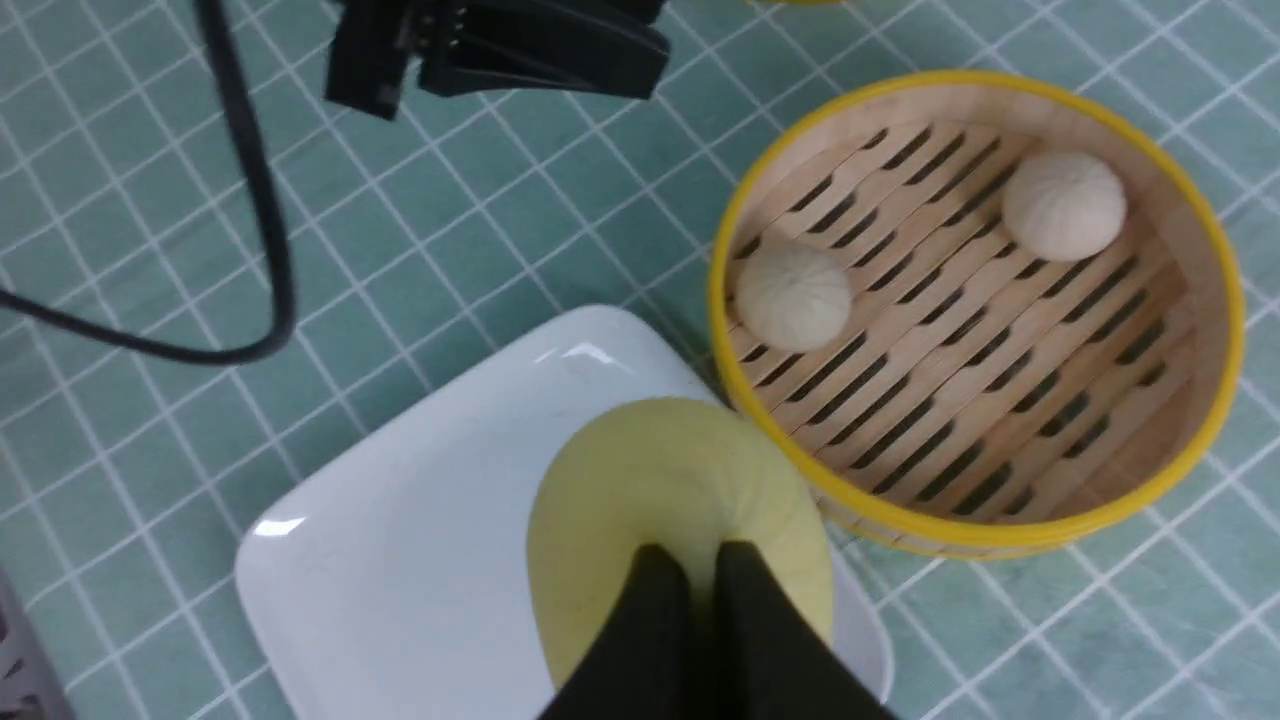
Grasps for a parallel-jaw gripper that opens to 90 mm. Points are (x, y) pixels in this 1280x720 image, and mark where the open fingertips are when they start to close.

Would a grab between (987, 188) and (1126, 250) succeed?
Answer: Yes

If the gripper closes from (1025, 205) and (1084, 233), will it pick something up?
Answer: No

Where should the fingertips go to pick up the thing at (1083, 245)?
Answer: [[983, 182], [1131, 255]]

